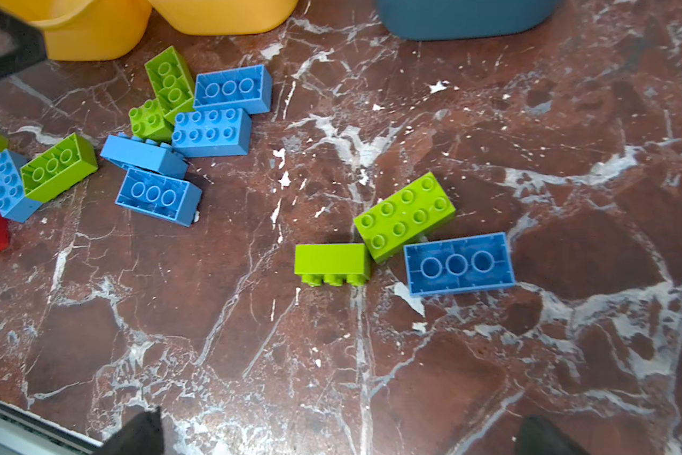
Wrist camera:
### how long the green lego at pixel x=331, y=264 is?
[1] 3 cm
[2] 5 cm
2

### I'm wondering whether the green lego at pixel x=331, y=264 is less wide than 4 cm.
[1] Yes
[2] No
1

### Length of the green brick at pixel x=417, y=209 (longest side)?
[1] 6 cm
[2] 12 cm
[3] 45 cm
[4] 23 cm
1

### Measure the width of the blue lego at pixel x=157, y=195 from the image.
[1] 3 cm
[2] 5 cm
1

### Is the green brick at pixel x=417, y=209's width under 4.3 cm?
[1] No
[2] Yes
2

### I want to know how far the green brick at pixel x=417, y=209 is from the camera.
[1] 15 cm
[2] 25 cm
2

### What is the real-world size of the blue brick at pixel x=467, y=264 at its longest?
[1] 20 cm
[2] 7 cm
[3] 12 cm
2

